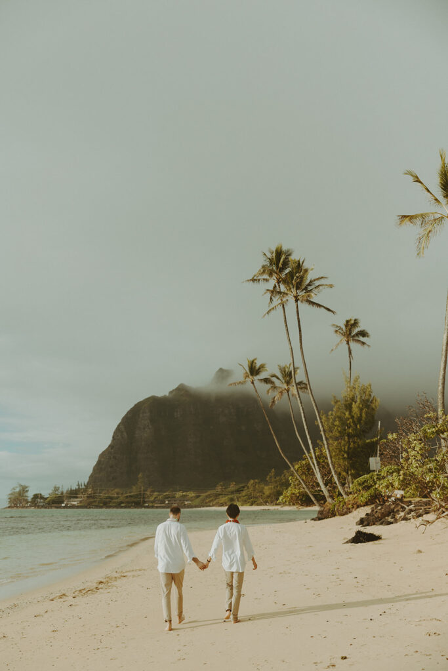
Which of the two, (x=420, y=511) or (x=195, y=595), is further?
(x=420, y=511)

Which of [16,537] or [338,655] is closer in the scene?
[338,655]

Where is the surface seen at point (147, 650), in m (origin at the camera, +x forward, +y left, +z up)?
(5.58, 0.97, -3.97)

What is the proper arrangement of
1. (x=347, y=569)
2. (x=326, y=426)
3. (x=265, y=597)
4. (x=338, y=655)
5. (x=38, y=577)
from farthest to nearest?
(x=326, y=426) > (x=38, y=577) > (x=347, y=569) > (x=265, y=597) > (x=338, y=655)

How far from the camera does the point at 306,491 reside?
107 feet

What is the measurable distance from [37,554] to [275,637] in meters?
20.6

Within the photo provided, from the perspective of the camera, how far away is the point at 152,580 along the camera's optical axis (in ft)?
38.6

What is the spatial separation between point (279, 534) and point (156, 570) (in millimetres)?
10196

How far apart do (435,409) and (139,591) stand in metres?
12.2

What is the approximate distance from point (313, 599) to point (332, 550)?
6.75 m

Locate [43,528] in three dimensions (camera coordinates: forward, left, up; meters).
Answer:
(47.00, 19.14, -20.50)

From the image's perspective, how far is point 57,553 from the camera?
2192 cm

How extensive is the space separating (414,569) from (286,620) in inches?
174

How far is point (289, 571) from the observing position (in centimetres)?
1080

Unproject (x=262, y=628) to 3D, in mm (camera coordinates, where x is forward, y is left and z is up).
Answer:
(5988, -523, -3960)

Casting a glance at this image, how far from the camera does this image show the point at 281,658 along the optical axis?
4.78 metres

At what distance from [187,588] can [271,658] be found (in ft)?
19.1

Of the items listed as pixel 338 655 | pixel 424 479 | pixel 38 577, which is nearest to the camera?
pixel 338 655

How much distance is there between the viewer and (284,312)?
27.9 m

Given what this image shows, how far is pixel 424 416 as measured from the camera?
12812mm

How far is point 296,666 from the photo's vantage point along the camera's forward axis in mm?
4500

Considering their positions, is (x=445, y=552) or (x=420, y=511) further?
(x=420, y=511)

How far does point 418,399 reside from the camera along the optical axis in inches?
674
